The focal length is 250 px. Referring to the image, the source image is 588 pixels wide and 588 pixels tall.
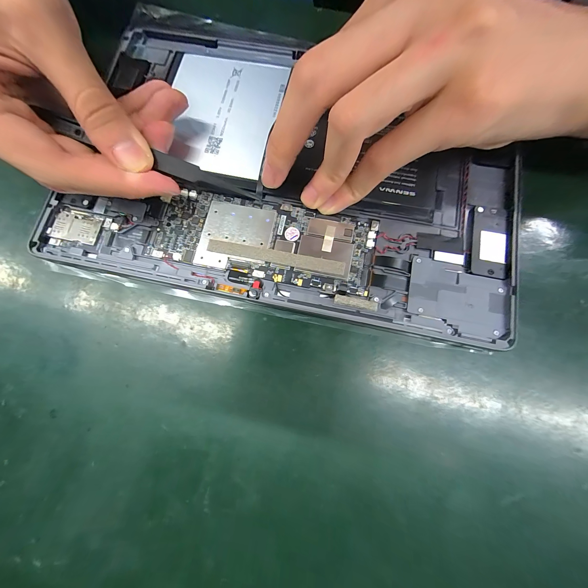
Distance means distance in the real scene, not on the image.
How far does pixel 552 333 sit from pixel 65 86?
0.256 meters

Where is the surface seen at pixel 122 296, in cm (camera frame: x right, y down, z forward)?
(-9.4, 0.1, 13.9)

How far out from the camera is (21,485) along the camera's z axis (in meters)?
0.119

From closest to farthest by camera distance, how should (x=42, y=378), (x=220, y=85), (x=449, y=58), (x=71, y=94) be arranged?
(x=449, y=58) → (x=71, y=94) → (x=42, y=378) → (x=220, y=85)

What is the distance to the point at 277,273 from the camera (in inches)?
5.37

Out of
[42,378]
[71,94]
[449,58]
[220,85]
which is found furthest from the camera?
[220,85]

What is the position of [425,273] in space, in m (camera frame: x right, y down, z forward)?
(0.069, -0.011, 0.132)

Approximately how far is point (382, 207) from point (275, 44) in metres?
0.131

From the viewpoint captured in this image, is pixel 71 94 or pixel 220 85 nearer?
pixel 71 94

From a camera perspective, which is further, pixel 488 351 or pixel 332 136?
pixel 488 351

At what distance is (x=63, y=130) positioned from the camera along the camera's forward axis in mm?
123

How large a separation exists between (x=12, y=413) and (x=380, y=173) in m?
0.213

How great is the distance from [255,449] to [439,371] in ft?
0.319

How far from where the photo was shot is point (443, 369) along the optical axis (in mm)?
127

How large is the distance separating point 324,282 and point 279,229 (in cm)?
3.9

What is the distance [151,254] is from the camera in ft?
0.463

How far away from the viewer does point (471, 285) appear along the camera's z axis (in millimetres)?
129

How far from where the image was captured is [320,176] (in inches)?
4.95

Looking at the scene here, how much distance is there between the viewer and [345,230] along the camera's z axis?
0.139 meters

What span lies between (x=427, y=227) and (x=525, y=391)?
0.309ft

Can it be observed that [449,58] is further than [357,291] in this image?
No

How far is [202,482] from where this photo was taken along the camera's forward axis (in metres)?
0.118

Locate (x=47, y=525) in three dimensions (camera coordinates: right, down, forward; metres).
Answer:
(-0.110, 0.103, 0.113)
